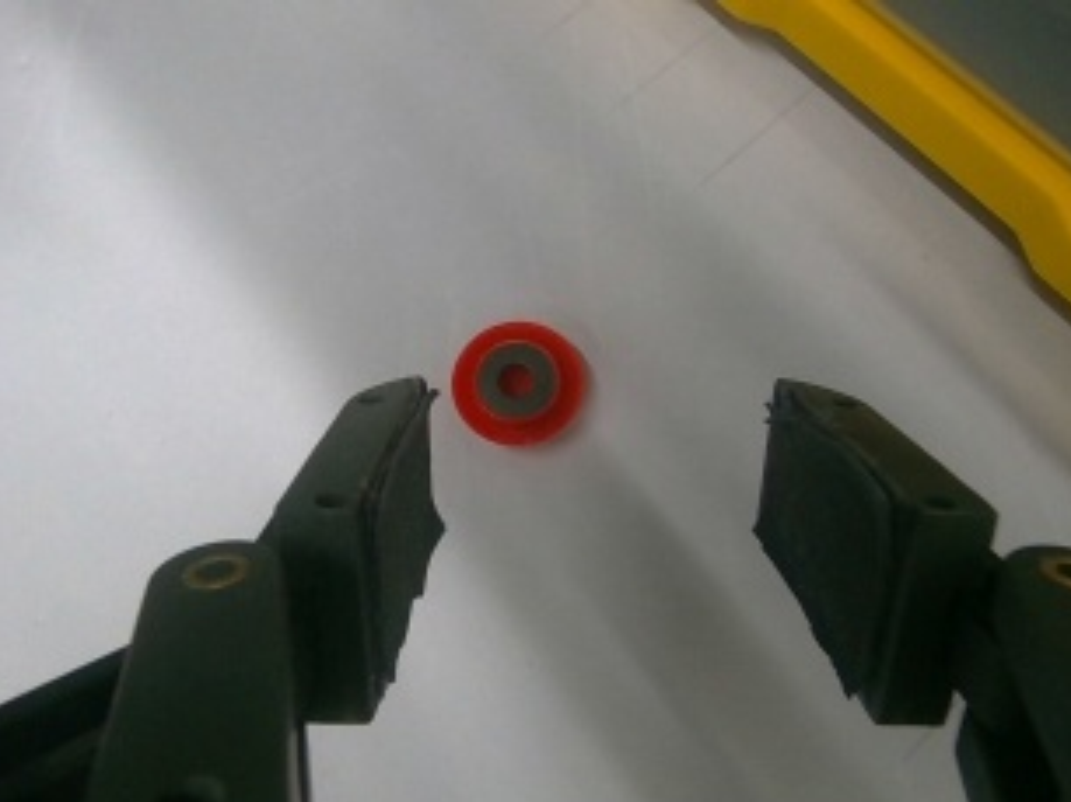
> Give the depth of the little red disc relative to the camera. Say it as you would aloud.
one hundred seventy-one millimetres
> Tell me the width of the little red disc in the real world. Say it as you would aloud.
twenty-nine millimetres
